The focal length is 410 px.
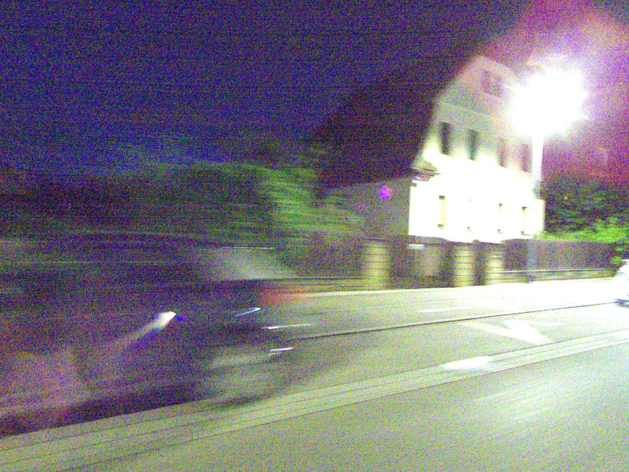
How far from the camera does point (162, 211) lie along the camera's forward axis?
849 centimetres

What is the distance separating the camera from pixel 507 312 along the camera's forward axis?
8840mm

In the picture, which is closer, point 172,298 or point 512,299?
point 172,298

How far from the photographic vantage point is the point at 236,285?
3.59 m

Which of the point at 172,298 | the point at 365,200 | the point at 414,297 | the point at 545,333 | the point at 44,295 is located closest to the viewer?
the point at 44,295

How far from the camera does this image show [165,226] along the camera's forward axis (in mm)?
8037

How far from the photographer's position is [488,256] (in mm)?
13965

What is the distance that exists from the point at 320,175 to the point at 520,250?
1057 centimetres

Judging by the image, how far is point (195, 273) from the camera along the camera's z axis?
11.7 feet

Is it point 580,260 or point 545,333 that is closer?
point 545,333

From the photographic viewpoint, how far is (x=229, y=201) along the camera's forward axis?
8.75 m

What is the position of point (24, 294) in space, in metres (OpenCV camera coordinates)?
(-2.04, 0.39, 2.76)

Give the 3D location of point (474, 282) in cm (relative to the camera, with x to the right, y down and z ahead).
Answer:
(530, 150, 1373)

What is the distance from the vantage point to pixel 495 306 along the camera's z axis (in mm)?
9321

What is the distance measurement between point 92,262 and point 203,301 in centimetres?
159

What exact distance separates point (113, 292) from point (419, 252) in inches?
409

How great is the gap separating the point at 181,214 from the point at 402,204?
1102cm

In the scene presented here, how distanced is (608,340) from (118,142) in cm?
937

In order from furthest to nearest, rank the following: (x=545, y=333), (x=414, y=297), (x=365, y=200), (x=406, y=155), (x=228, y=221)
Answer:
(x=365, y=200) > (x=406, y=155) > (x=414, y=297) > (x=228, y=221) > (x=545, y=333)

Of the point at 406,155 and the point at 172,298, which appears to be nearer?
the point at 172,298

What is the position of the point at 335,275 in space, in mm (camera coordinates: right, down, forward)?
(514, 969, 10375)

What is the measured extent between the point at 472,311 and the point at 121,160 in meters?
7.86

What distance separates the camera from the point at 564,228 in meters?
22.6
